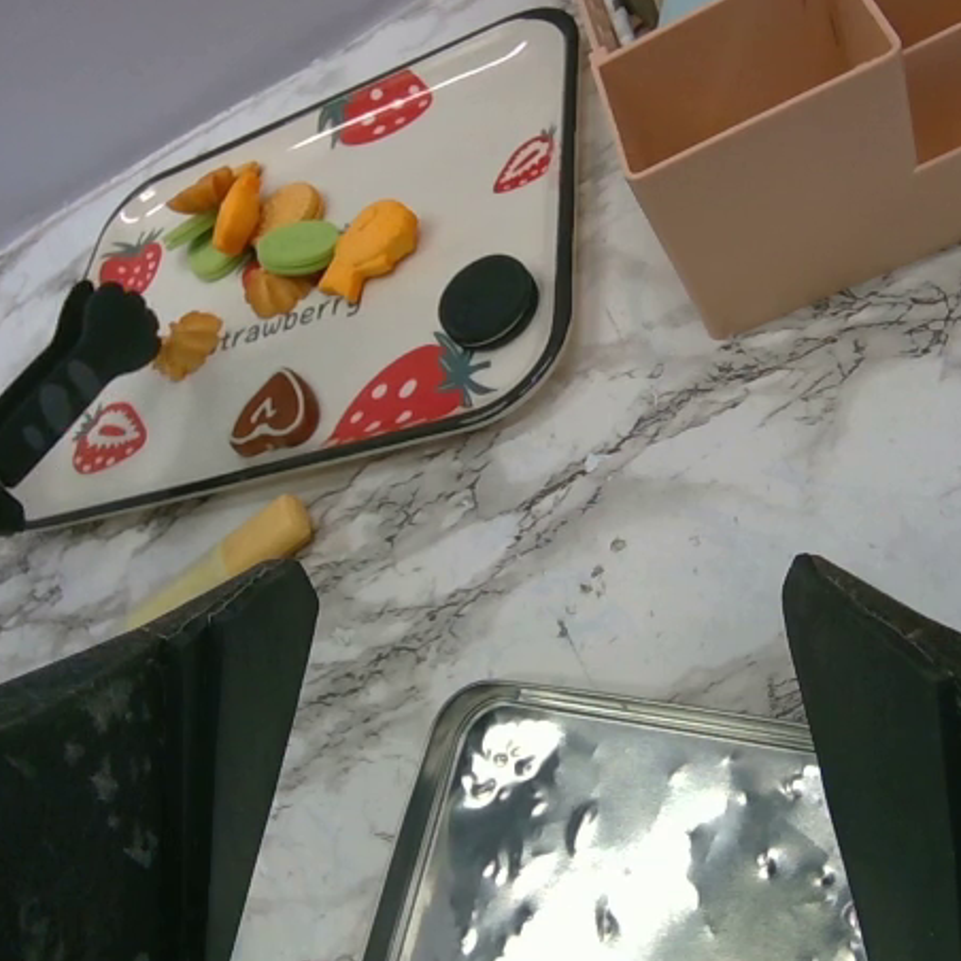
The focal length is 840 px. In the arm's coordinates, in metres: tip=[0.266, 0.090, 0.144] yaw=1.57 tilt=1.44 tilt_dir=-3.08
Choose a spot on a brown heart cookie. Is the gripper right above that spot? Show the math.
Brown heart cookie: at (279, 417)
Where the gripper would land: (744, 742)
Error right in the picture ≈ -0.197 m
Error up in the picture ≈ 0.169 m
Picture right, in the arm's axes = (cos(yaw), sin(yaw)) = (cos(1.57), sin(1.57)) = (0.001, 1.000)
Picture up, in the arm's axes = (-sin(yaw), cos(yaw)) = (-1.000, 0.001)
Move = error right · picture right + error up · picture up = -0.197 · (0.001, 1.000) + 0.169 · (-1.000, 0.001) = (-0.169, -0.197) m
Target = tip + move = (0.266, 0.090) + (-0.169, -0.197) = (0.097, -0.107) m
Length of the move = √((-0.169)² + (-0.197)²) = 0.260 m
Lined up (within 0.02 m)? 0.260 ≥ 0.02, so no
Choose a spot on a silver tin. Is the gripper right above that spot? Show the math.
Silver tin: at (600, 836)
Where the gripper would land: (744, 742)
Error right in the picture ≈ -0.048 m
Error up in the picture ≈ -0.023 m
Picture right, in the arm's axes = (cos(yaw), sin(yaw)) = (cos(1.57), sin(1.57)) = (0.001, 1.000)
Picture up, in the arm's axes = (-sin(yaw), cos(yaw)) = (-1.000, 0.001)
Move = error right · picture right + error up · picture up = -0.048 · (0.001, 1.000) + (-0.023) · (-1.000, 0.001) = (0.023, -0.048) m
Target = tip + move = (0.266, 0.090) + (0.023, -0.048) = (0.289, 0.042) m
Length of the move = √(0.023² + (-0.048)²) = 0.053 m
Lined up (within 0.02 m)? 0.053 ≥ 0.02, so no
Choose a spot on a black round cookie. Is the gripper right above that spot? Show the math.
Black round cookie: at (487, 305)
Where the gripper would land: (744, 742)
Error right in the picture ≈ -0.084 m
Error up in the picture ≈ 0.191 m
Picture right, in the arm's axes = (cos(yaw), sin(yaw)) = (cos(1.57), sin(1.57)) = (0.001, 1.000)
Picture up, in the arm's axes = (-sin(yaw), cos(yaw)) = (-1.000, 0.001)
Move = error right · picture right + error up · picture up = -0.084 · (0.001, 1.000) + 0.191 · (-1.000, 0.001) = (-0.191, -0.084) m
Target = tip + move = (0.266, 0.090) + (-0.191, -0.084) = (0.075, 0.006) m
Length of the move = √((-0.191)² + (-0.084)²) = 0.209 m
Lined up (within 0.02 m)? 0.209 ≥ 0.02, so no
